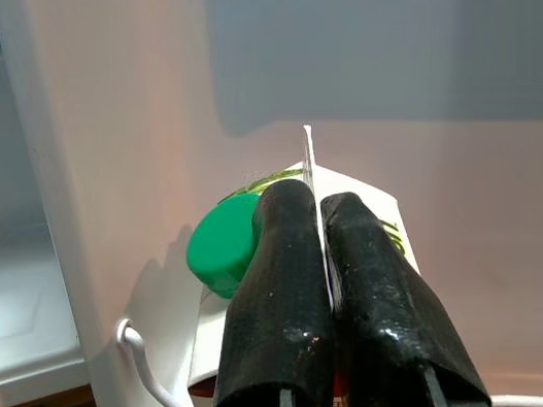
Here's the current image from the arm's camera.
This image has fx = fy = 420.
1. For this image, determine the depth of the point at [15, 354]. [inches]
10.4 inches.
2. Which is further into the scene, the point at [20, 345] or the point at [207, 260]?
The point at [20, 345].
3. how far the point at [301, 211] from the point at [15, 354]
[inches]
10.3 inches.
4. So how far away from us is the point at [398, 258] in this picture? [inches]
2.7 inches.
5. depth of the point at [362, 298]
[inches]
2.5 inches.
